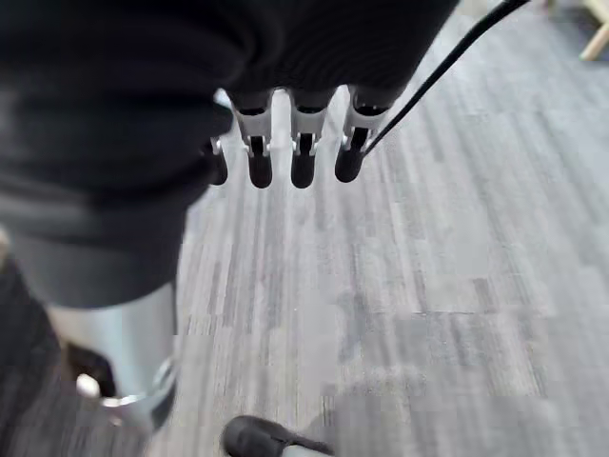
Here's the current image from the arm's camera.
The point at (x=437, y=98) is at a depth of 0.830 m.
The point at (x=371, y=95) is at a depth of 0.095 m.
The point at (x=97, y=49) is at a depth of 0.044 m.
